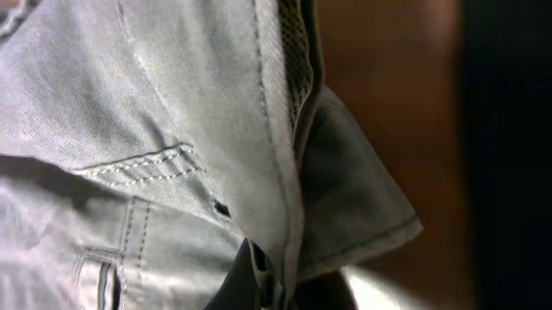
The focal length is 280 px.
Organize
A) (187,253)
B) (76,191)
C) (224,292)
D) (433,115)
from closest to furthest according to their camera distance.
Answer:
(224,292)
(433,115)
(187,253)
(76,191)

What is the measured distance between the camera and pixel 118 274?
140mm

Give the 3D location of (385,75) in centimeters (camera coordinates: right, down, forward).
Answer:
(3.5, -2.4, 8.6)

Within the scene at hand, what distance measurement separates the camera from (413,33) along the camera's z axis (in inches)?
3.20

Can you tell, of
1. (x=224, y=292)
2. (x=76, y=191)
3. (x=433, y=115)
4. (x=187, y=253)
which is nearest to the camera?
(x=224, y=292)

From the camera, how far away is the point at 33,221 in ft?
0.548

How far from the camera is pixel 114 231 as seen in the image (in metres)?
0.145

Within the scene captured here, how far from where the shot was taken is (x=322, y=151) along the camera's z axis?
0.328 feet

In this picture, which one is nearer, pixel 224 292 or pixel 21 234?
pixel 224 292

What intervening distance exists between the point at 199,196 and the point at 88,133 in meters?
0.063

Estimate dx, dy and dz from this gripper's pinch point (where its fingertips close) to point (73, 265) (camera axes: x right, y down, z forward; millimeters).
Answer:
(-111, 27, 59)

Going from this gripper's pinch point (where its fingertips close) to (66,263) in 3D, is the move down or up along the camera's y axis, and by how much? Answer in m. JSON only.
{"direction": "down", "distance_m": 0.027}

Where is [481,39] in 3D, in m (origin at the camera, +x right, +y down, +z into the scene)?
(0.055, -0.031, 0.074)

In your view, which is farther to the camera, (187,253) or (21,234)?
(21,234)

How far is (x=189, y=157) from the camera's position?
0.117 m

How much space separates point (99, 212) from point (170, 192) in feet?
0.177

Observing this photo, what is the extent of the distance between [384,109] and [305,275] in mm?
55

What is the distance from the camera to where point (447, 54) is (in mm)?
78

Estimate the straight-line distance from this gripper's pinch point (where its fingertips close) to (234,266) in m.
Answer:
0.025

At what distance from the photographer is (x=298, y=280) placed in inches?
2.60

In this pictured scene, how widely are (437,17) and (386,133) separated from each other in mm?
35

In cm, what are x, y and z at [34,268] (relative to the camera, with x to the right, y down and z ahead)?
(-14.2, 6.8, 16.5)

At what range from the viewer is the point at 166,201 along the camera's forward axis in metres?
0.130

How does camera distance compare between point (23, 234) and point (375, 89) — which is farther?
point (23, 234)

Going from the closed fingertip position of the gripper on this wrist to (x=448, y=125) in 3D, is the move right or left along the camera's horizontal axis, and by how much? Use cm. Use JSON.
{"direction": "right", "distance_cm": 5.1}

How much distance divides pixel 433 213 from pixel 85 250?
0.169 meters
